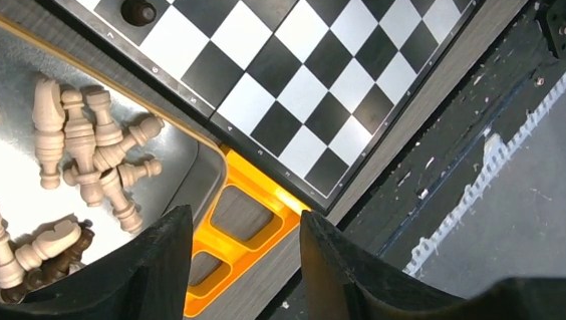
Measured in 3D, the distance from the point at (524, 99) to the point at (370, 178) is 0.207 m.
The point at (370, 178) has a depth from the camera of 0.405 m.
The distance between the lens and the point at (460, 177) is 0.468 m.
Along the camera's viewing axis, the point at (524, 99) is 0.479 m out.
